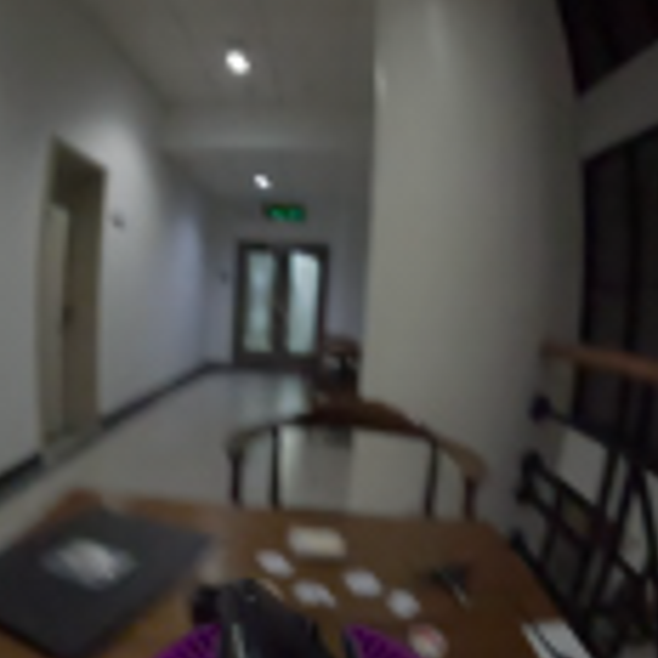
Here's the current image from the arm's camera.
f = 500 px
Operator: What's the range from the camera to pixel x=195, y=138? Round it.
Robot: Measured from the camera, pixel x=195, y=138 is 4.5 m away.
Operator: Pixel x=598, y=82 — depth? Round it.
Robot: The z-distance from the camera to pixel x=598, y=82 is 4.2 m.
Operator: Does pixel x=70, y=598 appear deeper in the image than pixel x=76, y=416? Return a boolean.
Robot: False
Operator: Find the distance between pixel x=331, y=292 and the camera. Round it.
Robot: From the viewpoint of this photo, pixel x=331, y=292 is 6.9 m away.
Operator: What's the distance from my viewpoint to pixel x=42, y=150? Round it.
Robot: Pixel x=42, y=150 is at a depth of 2.4 m.
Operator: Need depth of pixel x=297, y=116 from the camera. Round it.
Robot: From the lens, pixel x=297, y=116 is about 4.5 m away.
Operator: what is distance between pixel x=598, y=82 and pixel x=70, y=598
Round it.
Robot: Going straight from pixel x=598, y=82 to pixel x=70, y=598 covers 5.9 m.
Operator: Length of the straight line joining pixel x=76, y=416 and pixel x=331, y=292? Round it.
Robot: The direct distance between pixel x=76, y=416 and pixel x=331, y=292 works out to 4.2 m.
